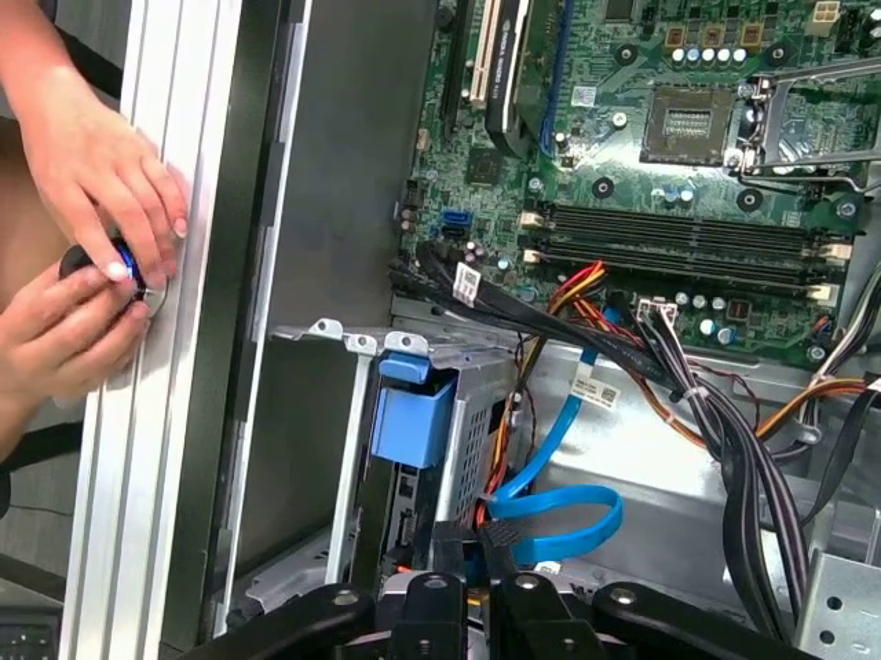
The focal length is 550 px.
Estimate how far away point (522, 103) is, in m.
0.266
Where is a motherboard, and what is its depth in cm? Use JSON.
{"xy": [680, 143], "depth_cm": 29.2}
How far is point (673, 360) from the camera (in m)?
0.240
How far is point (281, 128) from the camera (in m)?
0.205
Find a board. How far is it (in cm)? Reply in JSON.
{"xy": [610, 99], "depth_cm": 30.6}
